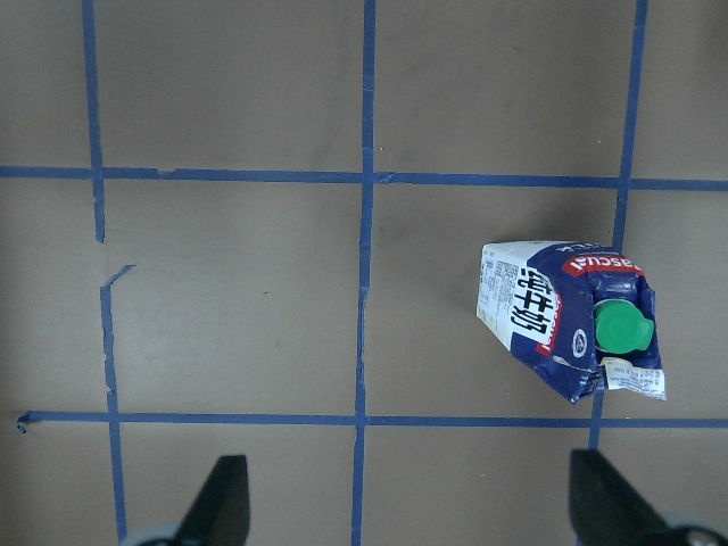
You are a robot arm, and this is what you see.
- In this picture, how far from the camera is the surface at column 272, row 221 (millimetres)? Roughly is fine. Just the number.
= 488
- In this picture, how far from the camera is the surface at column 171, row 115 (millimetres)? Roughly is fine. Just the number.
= 468
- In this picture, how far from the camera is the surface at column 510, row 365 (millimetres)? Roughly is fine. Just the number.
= 519
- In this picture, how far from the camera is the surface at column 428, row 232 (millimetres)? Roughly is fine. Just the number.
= 493
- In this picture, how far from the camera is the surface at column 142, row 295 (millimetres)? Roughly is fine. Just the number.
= 498
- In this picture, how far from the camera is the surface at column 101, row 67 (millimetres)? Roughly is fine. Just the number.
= 459
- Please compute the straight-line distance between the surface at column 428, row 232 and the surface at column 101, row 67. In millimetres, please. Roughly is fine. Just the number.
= 325
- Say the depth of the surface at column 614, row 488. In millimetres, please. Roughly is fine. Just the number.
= 122
